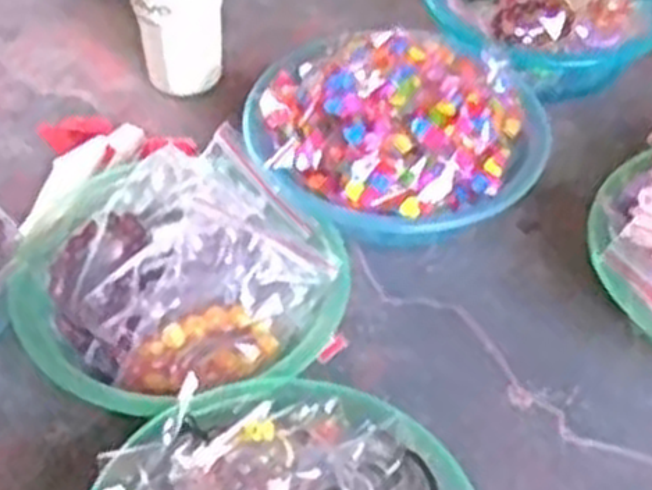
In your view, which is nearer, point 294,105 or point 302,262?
point 302,262

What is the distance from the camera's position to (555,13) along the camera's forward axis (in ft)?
3.223

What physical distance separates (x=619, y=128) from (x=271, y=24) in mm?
359

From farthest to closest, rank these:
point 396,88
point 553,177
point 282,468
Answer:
point 553,177 → point 396,88 → point 282,468

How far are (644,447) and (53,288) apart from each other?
0.436m

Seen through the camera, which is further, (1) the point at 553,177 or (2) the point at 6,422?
(1) the point at 553,177

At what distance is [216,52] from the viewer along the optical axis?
1.009 m

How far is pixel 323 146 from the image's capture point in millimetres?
842

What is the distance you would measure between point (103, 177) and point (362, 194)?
0.677 feet

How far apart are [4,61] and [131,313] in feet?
1.346

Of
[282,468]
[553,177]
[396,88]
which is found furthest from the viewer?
[553,177]

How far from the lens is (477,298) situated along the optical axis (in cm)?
86.5

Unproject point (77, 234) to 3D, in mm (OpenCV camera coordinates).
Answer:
(-190, -8, 821)

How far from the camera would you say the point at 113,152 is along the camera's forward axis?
0.910 meters

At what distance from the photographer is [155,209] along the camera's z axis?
821mm

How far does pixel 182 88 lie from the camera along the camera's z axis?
3.316ft

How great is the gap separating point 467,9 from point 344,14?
0.173m

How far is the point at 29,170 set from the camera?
99.5cm

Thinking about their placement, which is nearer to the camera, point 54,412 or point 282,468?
point 282,468

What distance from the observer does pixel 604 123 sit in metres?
1.020

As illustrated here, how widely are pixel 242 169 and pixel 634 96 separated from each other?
41.2 cm

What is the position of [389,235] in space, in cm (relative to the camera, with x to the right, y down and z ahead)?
(4.8, -0.7, 82.3)

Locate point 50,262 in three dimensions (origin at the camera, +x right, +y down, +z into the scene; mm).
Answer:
(-207, 13, 805)
